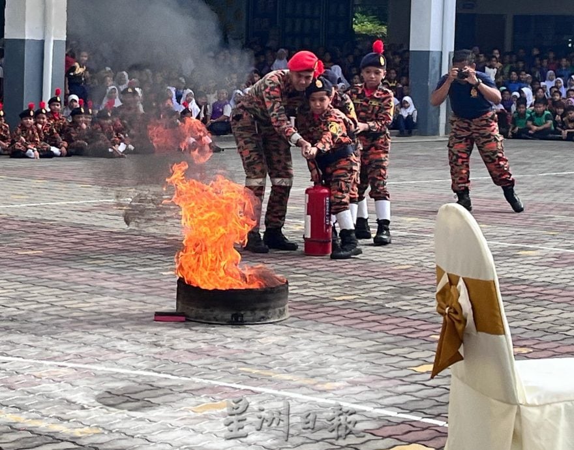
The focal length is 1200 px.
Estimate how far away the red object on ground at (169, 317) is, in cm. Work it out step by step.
Opposite edges: (153, 317), (185, 317)
Real size ≈ 20.1 cm
Apparent size = 185 - 153 = 32 px
Depth = focal length × real size / apparent size = 1200 × 20.1 / 32 = 753.8 cm
